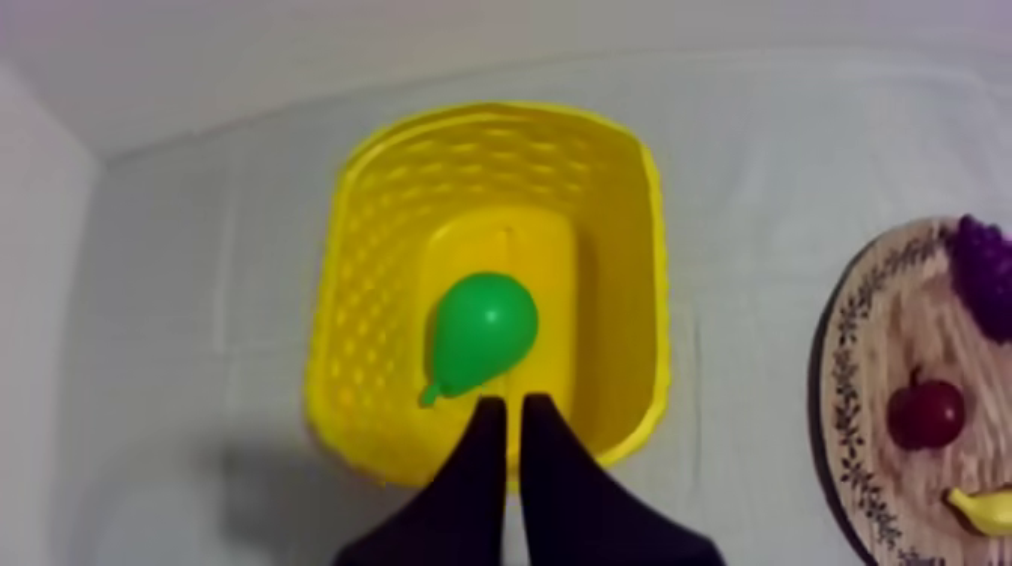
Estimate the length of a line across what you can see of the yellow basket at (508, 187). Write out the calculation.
Real size ≈ 19.4 cm
Edge pixels: (317, 299), (666, 286)
Apparent size = √((666 − 317)² + (299 − 286)²) = 349 px
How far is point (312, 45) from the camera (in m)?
0.46
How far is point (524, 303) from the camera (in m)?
0.39
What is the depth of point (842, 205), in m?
0.44
